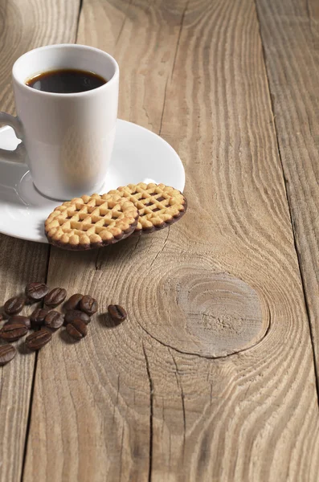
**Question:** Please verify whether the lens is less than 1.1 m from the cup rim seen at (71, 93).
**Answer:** Yep.

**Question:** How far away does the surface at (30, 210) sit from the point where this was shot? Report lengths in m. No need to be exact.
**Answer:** 0.58 m.

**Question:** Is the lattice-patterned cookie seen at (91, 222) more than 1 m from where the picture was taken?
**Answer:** Nope.

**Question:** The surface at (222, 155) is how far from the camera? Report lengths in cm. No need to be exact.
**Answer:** 68 cm.

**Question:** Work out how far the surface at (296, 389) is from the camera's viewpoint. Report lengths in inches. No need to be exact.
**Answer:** 20 in.

